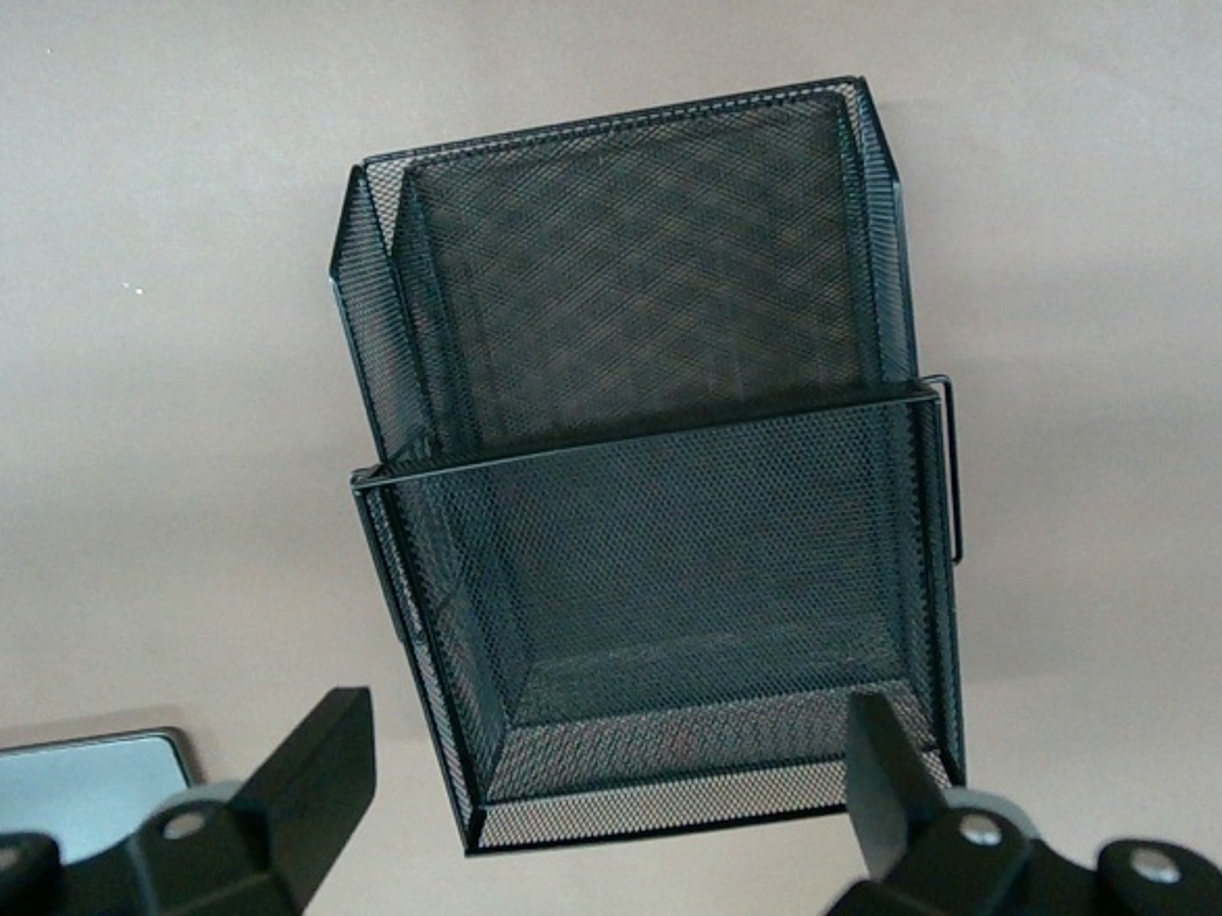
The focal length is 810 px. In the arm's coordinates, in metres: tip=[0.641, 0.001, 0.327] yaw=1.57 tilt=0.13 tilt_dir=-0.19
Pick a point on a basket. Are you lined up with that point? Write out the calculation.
Basket: at (658, 515)
Spot straight below the gripper: (660, 388)
Offset right in the image ≈ -0.002 m
Offset up in the image ≈ -0.078 m
Image right, in the arm's axes = (cos(yaw), sin(yaw)) = (cos(1.57), sin(1.57)) = (0.001, 1.000)
Image up, in the arm's axes = (-sin(yaw), cos(yaw)) = (-1.000, 0.001)
Move = offset right × image right + offset up × image up = -0.002 × (0.001, 1.000) + (-0.078) × (-1.000, 0.001) = (0.078, -0.002) m
Target = tip + move = (0.641, 0.001) + (0.078, -0.002) = (0.719, -0.001) m
Distance to move = √(0.078² + (-0.002)²) = 0.078 m
Lined up (within 0.02 m)? 0.078 ≥ 0.02, so no
